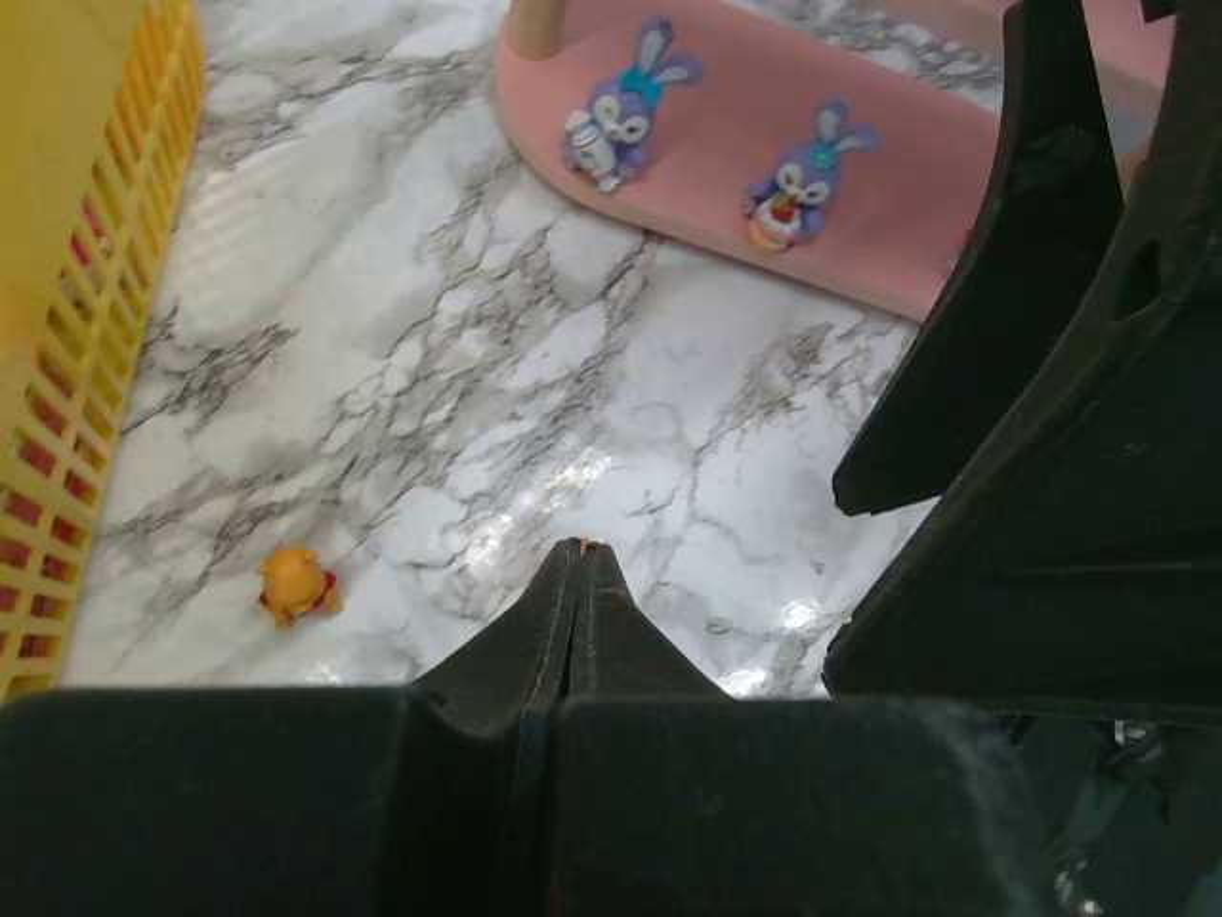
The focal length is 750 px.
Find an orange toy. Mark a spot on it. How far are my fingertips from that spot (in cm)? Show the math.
Where the fingertips would meet: at (584, 562), depth ≈ 14.9 cm
Orange toy: at (298, 587), depth ≈ 30.2 cm
Ahead = object depth - fingertip depth = 30.2 - 14.9 = 15.3 cm
Right of the fingertips ≈ -12.2 cm
Down from the fingertips ≈ 3.0 cm
Distance = sqrt(ahead^2 + right^2 + down^2) = sqrt(15.3^2 + (-12.2)^2 + 3.0^2) = 19.8 cm
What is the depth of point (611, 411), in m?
0.41
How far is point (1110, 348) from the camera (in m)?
0.09
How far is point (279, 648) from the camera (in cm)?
33.3
